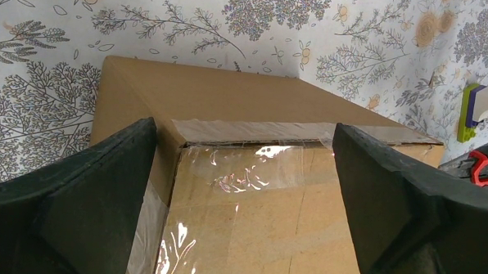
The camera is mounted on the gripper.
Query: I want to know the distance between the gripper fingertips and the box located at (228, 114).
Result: 36 mm
